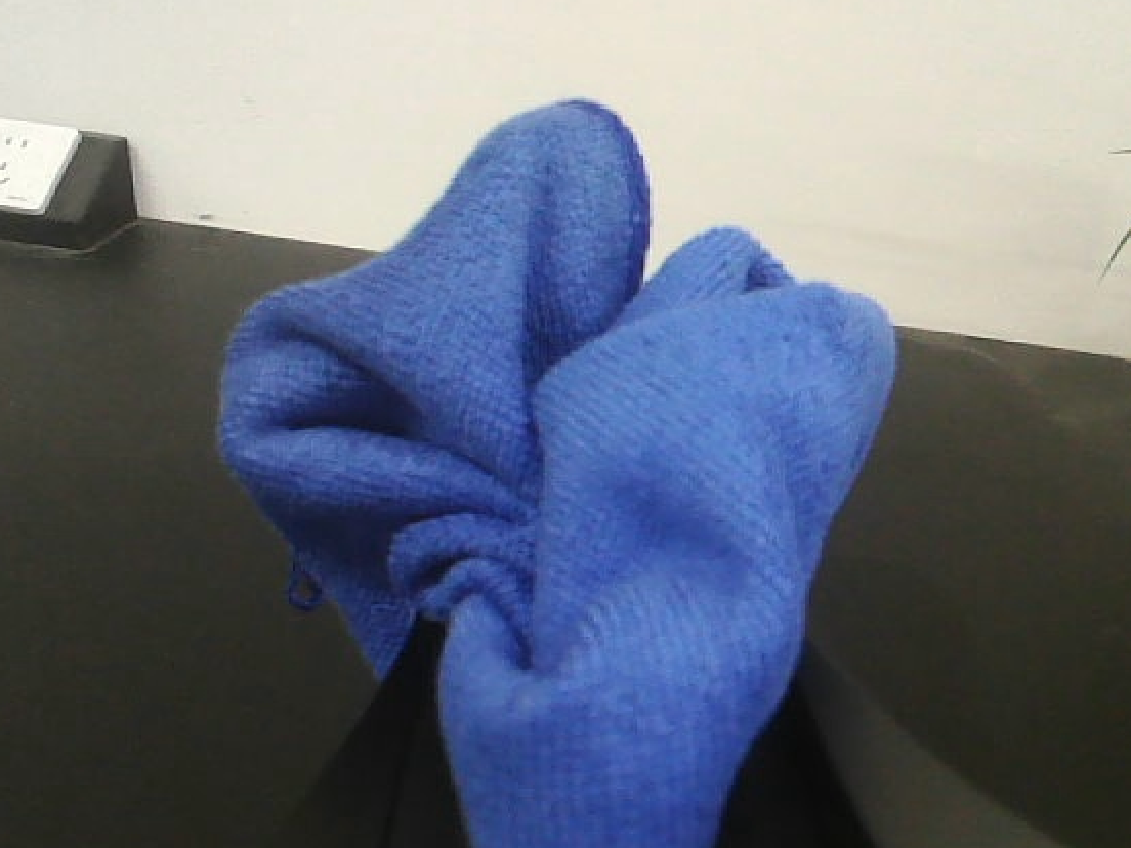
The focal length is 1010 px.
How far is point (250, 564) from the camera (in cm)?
49.5
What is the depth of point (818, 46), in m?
0.782
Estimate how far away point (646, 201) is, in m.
0.122
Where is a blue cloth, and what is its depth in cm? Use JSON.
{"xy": [543, 451], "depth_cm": 9.9}
